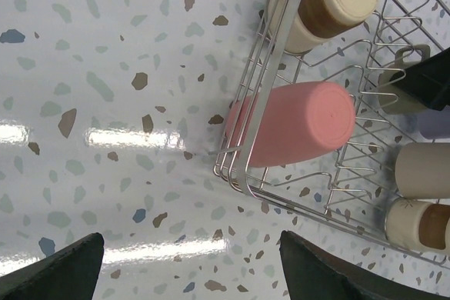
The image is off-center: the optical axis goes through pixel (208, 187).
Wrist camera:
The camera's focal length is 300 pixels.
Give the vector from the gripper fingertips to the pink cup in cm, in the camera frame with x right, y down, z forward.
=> [8.3, -7.5, 7.4]
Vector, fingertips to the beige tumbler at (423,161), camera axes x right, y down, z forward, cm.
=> [30.3, -5.9, 25.9]
